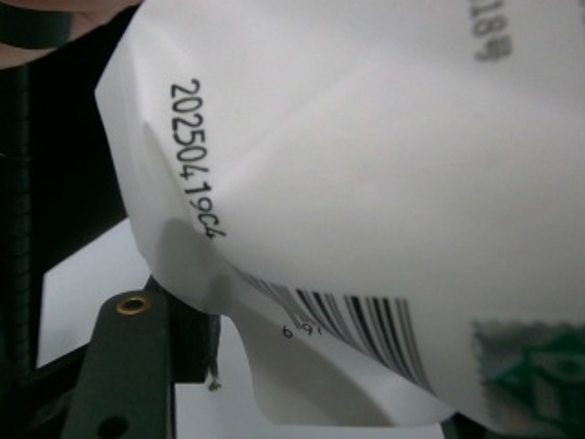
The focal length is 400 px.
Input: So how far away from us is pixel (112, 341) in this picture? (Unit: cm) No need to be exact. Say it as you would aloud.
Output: Seven centimetres.
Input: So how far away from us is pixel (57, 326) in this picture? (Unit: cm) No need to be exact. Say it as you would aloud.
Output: Thirty centimetres.
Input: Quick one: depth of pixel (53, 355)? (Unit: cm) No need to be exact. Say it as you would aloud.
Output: Twenty-seven centimetres.
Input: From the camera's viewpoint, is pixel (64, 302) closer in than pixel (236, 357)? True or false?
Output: False.
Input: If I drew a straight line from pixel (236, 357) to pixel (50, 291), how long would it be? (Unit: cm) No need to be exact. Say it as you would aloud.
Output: Twenty-four centimetres.
